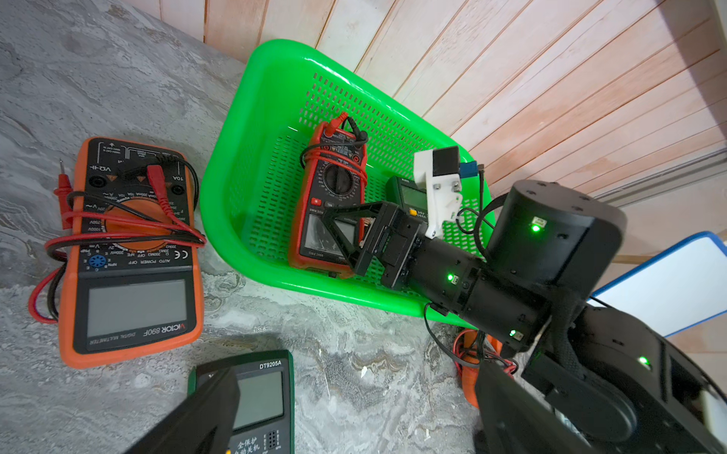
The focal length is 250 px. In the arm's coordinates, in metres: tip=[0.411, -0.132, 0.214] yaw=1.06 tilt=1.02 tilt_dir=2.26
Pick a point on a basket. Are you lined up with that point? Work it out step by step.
Basket: at (224, 188)
Spot straight below the gripper: (258, 368)
Offset right in the image: about -0.059 m
Offset up in the image: about 0.119 m
Image right, in the arm's axes = (cos(yaw), sin(yaw)) = (cos(1.06), sin(1.06)) = (0.489, 0.872)
Image up, in the arm's axes = (-sin(yaw), cos(yaw)) = (-0.872, 0.489)
Move = offset right * image right + offset up * image up = -0.059 * (0.489, 0.872) + 0.119 * (-0.872, 0.489) = (-0.133, 0.007) m
Goal = tip + move = (0.411, -0.132) + (-0.133, 0.007) = (0.278, -0.125) m
Length of the move = sqrt((-0.133)^2 + 0.007^2) = 0.133 m
Lined up (within 0.02 m)? 0.133 >= 0.02, so no
